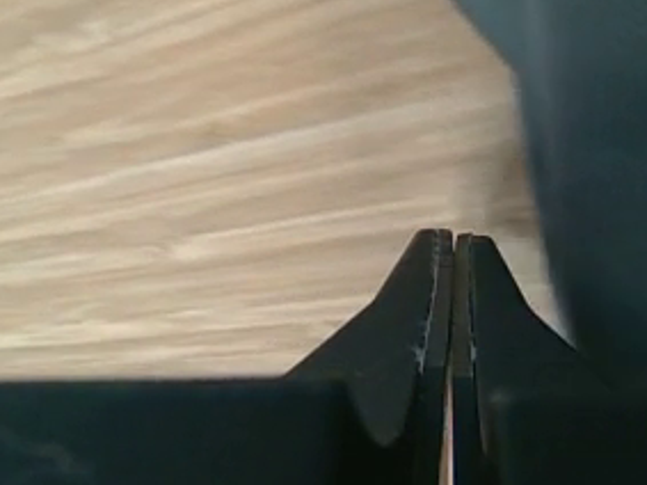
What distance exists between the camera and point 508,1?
140 millimetres

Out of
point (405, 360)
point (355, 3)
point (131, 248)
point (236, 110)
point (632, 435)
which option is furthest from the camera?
point (131, 248)

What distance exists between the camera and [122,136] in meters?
0.21

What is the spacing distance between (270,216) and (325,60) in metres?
0.04

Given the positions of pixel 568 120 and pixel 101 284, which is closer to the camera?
pixel 568 120

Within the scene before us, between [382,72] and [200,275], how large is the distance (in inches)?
2.75

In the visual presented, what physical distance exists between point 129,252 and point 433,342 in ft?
0.44

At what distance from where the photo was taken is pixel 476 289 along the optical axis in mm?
111

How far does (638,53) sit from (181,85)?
9.9cm

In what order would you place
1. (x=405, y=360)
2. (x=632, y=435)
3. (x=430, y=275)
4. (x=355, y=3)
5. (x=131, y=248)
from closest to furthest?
(x=632, y=435), (x=405, y=360), (x=430, y=275), (x=355, y=3), (x=131, y=248)

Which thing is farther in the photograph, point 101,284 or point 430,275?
point 101,284

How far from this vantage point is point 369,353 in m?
0.09

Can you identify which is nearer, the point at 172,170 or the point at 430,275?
the point at 430,275

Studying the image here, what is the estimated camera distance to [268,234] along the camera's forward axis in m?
0.19

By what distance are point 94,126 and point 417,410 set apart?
15.2 centimetres

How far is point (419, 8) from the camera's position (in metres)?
0.15

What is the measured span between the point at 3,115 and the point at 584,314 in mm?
150

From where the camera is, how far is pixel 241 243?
0.20 m

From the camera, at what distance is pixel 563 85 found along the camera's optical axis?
13.6cm

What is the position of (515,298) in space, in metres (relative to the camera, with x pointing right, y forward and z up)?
(0.024, 0.109, -0.007)

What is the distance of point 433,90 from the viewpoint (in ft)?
0.51

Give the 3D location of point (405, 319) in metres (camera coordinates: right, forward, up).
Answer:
(0.010, 0.102, -0.009)

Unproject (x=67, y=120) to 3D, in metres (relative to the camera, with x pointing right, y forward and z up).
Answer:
(-0.058, 0.215, 0.029)
